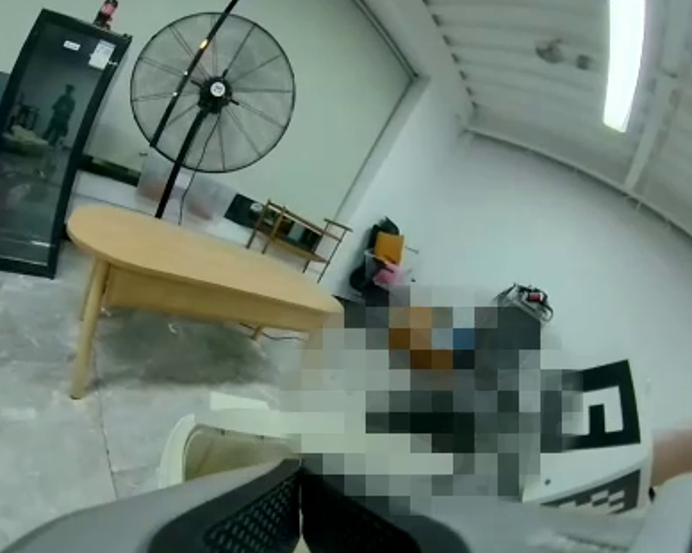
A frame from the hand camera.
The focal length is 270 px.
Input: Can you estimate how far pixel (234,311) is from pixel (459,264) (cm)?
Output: 283.3cm
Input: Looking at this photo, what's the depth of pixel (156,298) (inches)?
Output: 22.3in
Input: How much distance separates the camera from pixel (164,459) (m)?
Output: 0.224m
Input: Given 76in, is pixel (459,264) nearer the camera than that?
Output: no
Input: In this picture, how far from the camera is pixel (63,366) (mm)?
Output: 524mm
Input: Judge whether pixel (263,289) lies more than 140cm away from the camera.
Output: no
